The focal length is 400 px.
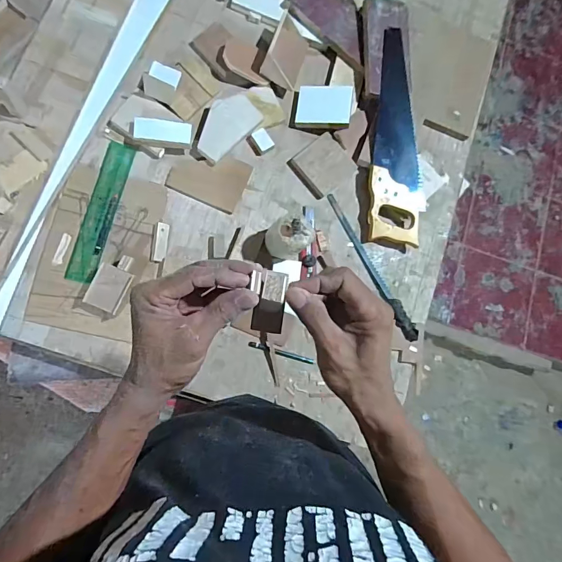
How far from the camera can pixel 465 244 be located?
56.63 inches

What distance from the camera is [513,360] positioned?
146.3cm

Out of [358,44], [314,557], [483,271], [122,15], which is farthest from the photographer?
[483,271]

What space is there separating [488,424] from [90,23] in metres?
1.668

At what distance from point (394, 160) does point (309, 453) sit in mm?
578

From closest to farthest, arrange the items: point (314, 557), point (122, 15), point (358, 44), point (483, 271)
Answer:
point (314, 557)
point (122, 15)
point (358, 44)
point (483, 271)

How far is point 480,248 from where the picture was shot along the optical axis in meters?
1.443

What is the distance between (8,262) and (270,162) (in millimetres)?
469

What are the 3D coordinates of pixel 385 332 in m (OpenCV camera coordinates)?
(0.082, 0.040, 0.313)

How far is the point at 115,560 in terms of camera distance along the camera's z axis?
0.216m

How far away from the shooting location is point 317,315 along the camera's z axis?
315 millimetres

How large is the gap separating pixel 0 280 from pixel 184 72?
47.7 centimetres

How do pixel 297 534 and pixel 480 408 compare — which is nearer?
pixel 297 534

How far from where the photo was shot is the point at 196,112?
72.6 cm

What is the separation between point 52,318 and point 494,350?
1423 mm

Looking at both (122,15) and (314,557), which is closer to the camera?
(314,557)

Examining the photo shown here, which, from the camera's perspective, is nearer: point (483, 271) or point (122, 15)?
point (122, 15)

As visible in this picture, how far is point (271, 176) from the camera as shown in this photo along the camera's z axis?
0.745 meters

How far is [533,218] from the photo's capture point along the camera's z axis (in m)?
1.478

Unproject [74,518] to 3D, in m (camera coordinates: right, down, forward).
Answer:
(-0.163, 0.187, 0.310)

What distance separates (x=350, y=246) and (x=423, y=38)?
456mm

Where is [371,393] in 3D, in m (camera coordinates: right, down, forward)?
(0.072, 0.091, 0.321)

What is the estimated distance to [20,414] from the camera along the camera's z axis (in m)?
1.239
